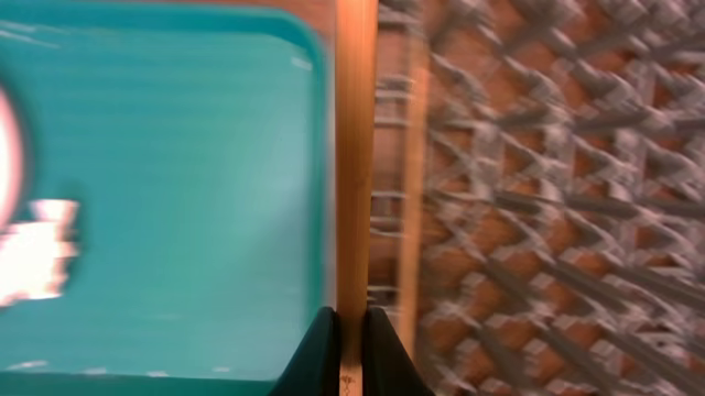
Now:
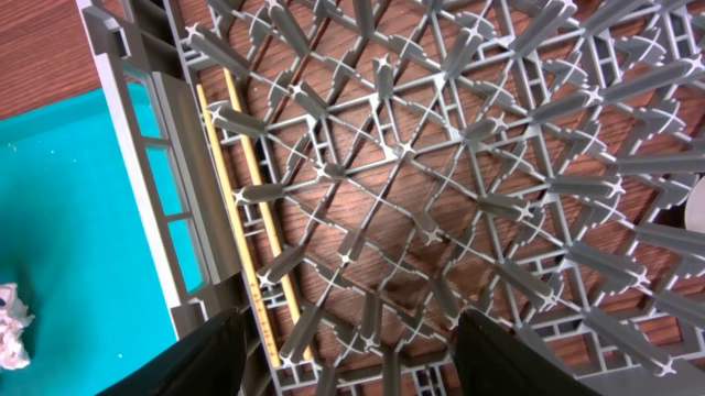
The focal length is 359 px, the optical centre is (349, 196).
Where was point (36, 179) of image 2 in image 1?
[125, 87]
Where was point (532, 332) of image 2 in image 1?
out of view
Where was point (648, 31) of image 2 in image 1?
out of view
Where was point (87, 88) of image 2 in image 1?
[223, 0]
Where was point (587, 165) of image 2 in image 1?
out of view
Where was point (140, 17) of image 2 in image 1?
out of view
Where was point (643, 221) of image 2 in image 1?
out of view
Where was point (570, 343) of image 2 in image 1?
out of view
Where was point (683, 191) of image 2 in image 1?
out of view
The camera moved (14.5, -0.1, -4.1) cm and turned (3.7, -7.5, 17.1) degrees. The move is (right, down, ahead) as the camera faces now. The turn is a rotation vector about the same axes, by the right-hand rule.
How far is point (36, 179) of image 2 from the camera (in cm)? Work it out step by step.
In image 1: (125, 87)
Lens distortion: small
Without the rotation = (125, 87) rotated by (-3.7, 7.5, -17.1) degrees = (171, 176)
Shift in x = 171 - 36 = 135 px
Pixels from centre = 171 - 349 = -178 px
Depth = (focal length * move right - pixels from centre * move ahead) / shift = (359 * 14.5 - (-178) * (-4.1)) / 135 = (5205.5 - 729.8) / 135 = 4475.7 / 135 = 33.2 cm
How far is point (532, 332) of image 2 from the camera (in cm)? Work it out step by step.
In image 1: out of view, so can't triangulate
Estimated depth ~ 26.3 cm
